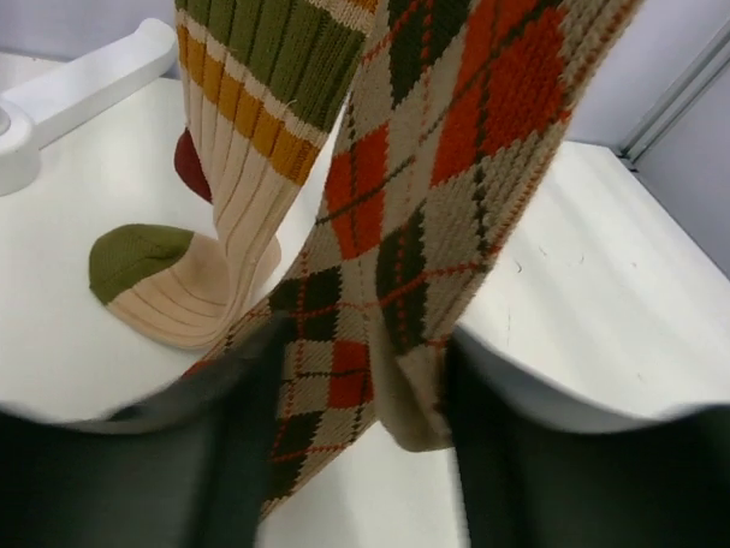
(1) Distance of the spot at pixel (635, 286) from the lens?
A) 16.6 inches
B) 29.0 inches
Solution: A
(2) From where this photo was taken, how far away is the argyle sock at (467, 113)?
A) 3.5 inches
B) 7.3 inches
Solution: A
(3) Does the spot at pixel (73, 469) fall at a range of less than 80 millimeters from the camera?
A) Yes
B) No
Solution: A
